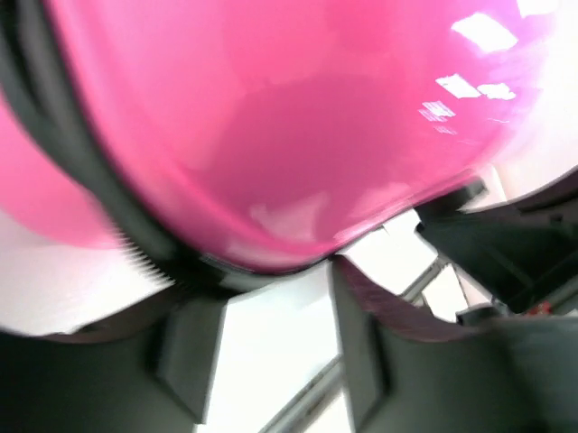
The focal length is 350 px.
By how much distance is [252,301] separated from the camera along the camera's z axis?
292mm

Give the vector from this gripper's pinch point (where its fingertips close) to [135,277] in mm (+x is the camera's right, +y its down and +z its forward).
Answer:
(-94, 19, 74)

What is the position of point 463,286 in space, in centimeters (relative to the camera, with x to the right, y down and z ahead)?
(33.5, 12.6, 68.3)

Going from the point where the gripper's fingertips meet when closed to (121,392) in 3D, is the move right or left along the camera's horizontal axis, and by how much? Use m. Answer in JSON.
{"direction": "left", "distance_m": 0.023}

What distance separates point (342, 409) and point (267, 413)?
100 mm

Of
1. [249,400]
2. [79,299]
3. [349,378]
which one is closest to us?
[349,378]

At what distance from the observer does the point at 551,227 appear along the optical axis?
0.722 ft

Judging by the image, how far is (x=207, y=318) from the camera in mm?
111

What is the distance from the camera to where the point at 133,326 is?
74mm

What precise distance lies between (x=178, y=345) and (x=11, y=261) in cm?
15.0

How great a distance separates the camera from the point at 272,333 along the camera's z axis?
29.7 cm

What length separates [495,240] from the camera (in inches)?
9.20

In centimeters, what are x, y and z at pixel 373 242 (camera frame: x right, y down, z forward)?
(11.2, 2.8, 48.2)

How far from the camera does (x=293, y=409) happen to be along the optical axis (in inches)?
11.38

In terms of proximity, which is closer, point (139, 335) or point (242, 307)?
point (139, 335)

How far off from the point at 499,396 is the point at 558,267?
243 millimetres

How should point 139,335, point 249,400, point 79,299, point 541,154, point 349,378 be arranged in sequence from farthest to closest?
1. point 541,154
2. point 249,400
3. point 79,299
4. point 349,378
5. point 139,335

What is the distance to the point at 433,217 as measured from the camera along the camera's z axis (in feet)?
0.792

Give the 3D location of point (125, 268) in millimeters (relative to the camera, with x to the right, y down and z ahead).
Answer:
(-105, 29, 221)

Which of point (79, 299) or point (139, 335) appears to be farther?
point (79, 299)

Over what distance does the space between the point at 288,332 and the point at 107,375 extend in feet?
0.890

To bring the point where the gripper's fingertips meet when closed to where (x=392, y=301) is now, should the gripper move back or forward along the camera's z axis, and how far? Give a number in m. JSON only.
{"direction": "back", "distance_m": 0.058}

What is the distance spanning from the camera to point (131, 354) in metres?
0.060

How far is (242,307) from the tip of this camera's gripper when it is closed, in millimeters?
146

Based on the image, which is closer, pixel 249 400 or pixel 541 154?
pixel 249 400

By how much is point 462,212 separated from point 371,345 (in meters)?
0.201

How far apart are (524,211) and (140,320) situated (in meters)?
0.245
